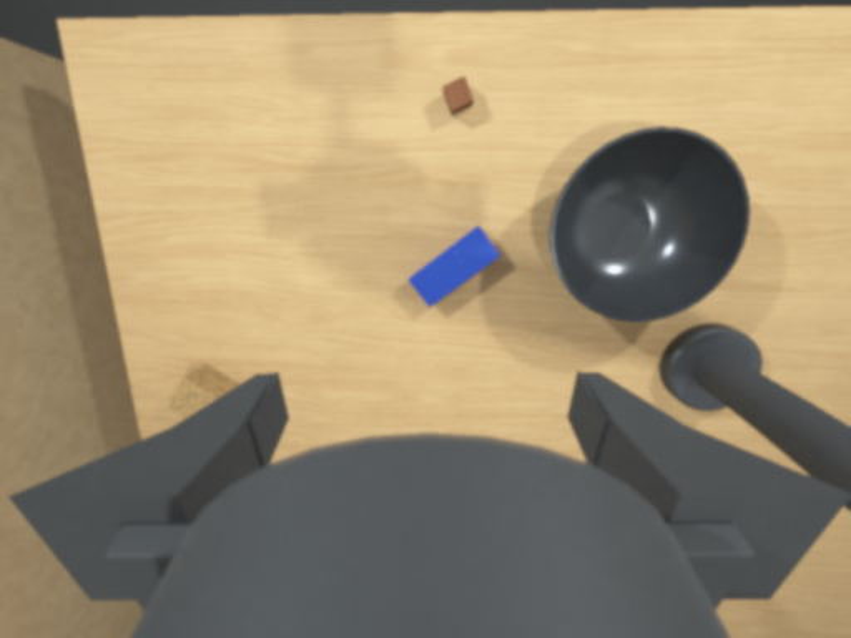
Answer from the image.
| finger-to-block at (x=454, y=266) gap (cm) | 28.0 |
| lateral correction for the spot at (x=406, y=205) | left |
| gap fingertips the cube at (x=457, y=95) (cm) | 31.7 |
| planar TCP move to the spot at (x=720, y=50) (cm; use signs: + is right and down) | +25.2, -11.1 |
